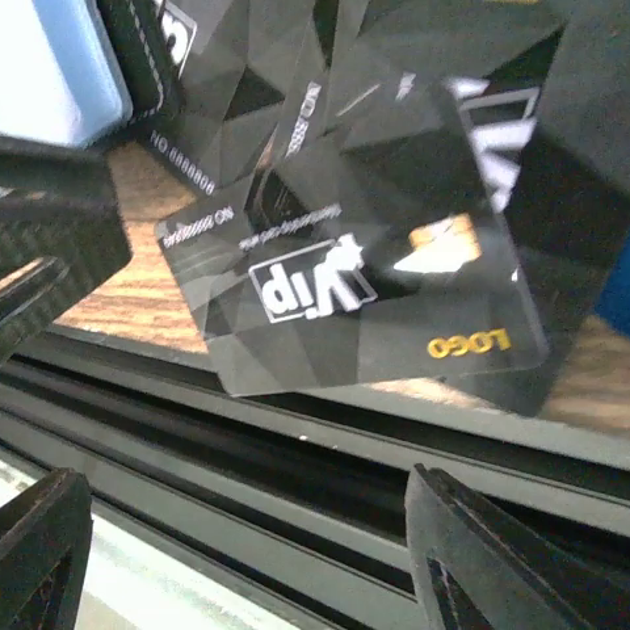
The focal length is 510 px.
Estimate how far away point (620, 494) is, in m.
0.106
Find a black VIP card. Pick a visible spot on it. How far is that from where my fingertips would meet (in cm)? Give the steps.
Where the fingertips would meet: at (248, 499), depth ≈ 9.5 cm
Black VIP card: at (340, 268), depth ≈ 11.1 cm
Forward = object depth - fingertip depth = 11.1 - 9.5 = 1.6 cm
Right of the fingertips ≈ 2.0 cm
Down from the fingertips ≈ -4.4 cm
Straight-line distance = √(forward² + right² + down²) = √(1.6² + 2.0² + (-4.4)²) = 5.1 cm
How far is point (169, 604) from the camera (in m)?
0.233
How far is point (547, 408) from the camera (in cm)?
9.6
